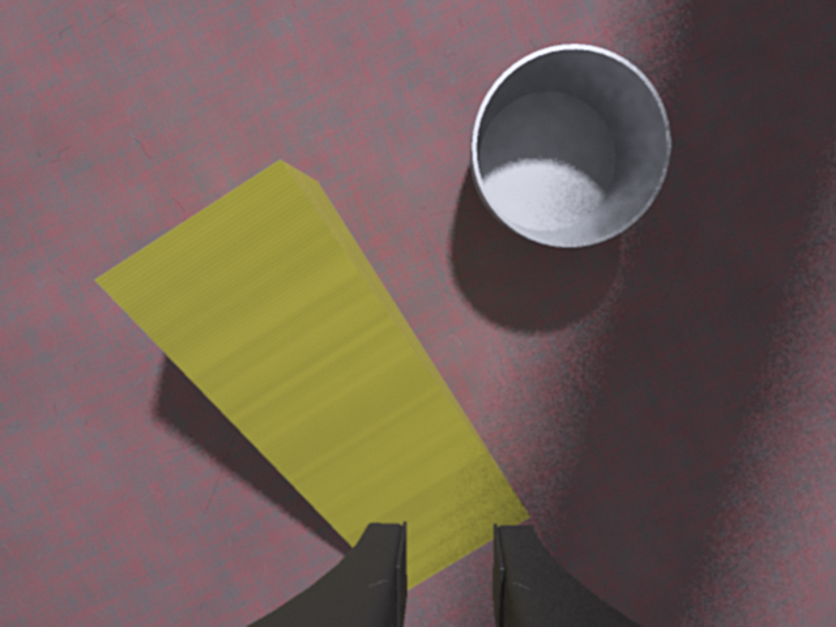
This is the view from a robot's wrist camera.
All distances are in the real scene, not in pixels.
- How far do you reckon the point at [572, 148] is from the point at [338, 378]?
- 11 cm.
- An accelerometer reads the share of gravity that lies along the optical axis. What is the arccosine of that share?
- 6°.
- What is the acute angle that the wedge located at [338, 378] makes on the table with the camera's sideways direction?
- 58°.
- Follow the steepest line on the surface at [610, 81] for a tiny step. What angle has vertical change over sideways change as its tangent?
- 85°.
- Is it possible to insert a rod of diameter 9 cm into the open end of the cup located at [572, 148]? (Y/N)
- N.
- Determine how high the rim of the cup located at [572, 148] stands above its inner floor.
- 4 cm.
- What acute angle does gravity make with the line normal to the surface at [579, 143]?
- 0°.
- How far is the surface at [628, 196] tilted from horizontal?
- 84°.
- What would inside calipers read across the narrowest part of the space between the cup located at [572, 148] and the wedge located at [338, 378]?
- 4 cm.
